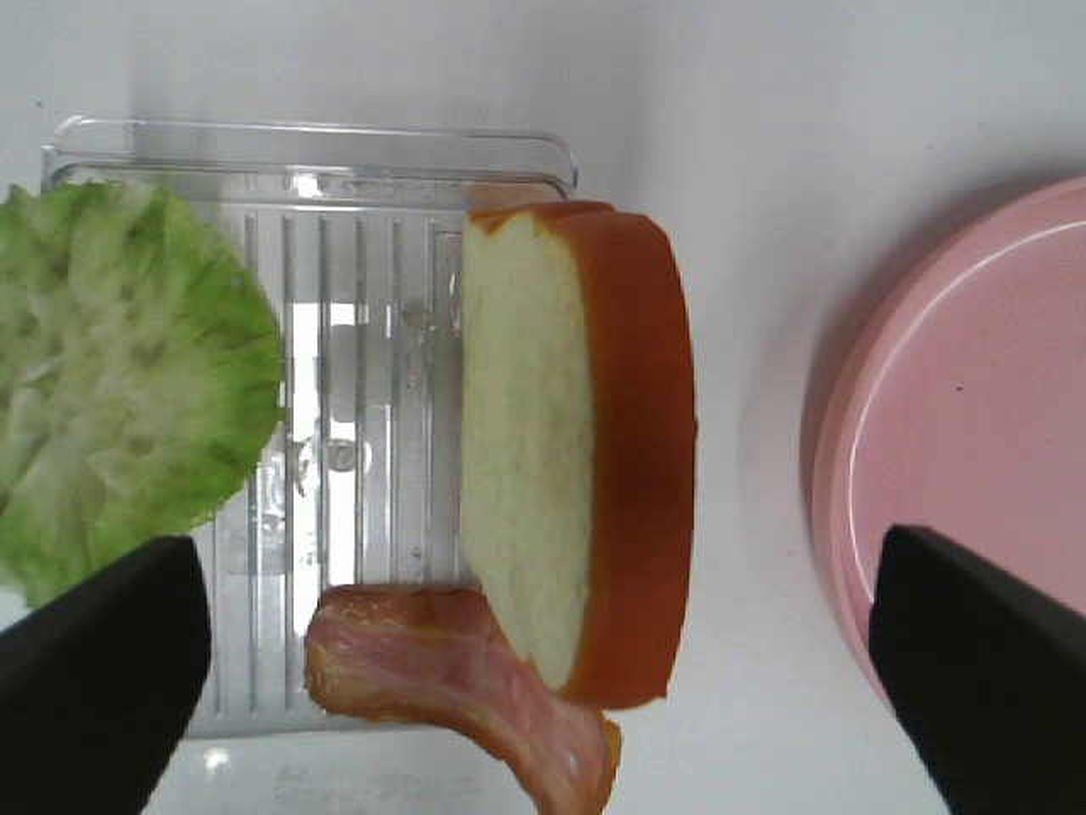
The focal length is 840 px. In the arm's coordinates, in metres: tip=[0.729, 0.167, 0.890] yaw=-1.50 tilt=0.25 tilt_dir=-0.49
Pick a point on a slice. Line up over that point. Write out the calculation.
Slice: pixel (579, 369)
Going straight down, the gripper lands at: (480, 434)
Offset right in the picture: about 0.011 m
Offset up in the picture: about 0.027 m
Picture right, in the arm's axes = (cos(yaw), sin(yaw)) = (cos(-1.50), sin(-1.50)) = (0.071, -0.997)
Picture up, in the arm's axes = (-sin(yaw), cos(yaw)) = (0.997, 0.071)
Move = offset right * picture right + offset up * picture up = 0.011 * (0.071, -0.997) + 0.027 * (0.997, 0.071) = (0.028, -0.009) m
Goal = tip + move = (0.729, 0.167) + (0.028, -0.009) = (0.757, 0.158) m
Length of the move = sqrt(0.028^2 + (-0.009)^2) = 0.029 m
Lined up before the move (within 0.02 m)? 0.029 >= 0.02, so no
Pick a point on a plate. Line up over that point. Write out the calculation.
Plate: pixel (952, 433)
Going straight down, the gripper lands at: (480, 434)
Offset right in the picture: about 0.170 m
Offset up in the picture: about -0.013 m
Picture right, in the arm's axes = (cos(yaw), sin(yaw)) = (cos(-1.50), sin(-1.50)) = (0.071, -0.997)
Picture up, in the arm's axes = (-sin(yaw), cos(yaw)) = (0.997, 0.071)
Move = offset right * picture right + offset up * picture up = 0.170 * (0.071, -0.997) + (-0.013) * (0.997, 0.071) = (-0.001, -0.170) m
Goal = tip + move = (0.729, 0.167) + (-0.001, -0.170) = (0.728, -0.003) m
Length of the move = sqrt((-0.001)^2 + (-0.170)^2) = 0.170 m
Lined up before the move (within 0.02 m)? 0.170 >= 0.02, so no
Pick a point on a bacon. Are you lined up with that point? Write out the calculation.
Bacon: pixel (394, 654)
Going straight down, the gripper lands at: (480, 434)
Offset right in the picture: about -0.022 m
Offset up in the picture: about -0.085 m
Picture right, in the arm's axes = (cos(yaw), sin(yaw)) = (cos(-1.50), sin(-1.50)) = (0.071, -0.997)
Picture up, in the arm's axes = (-sin(yaw), cos(yaw)) = (0.997, 0.071)
Move = offset right * picture right + offset up * picture up = -0.022 * (0.071, -0.997) + (-0.085) * (0.997, 0.071) = (-0.086, 0.016) m
Goal = tip + move = (0.729, 0.167) + (-0.086, 0.016) = (0.643, 0.183) m
Length of the move = sqrt((-0.086)^2 + 0.016^2) = 0.087 m
Lined up (within 0.02 m)? 0.087 >= 0.02, so no
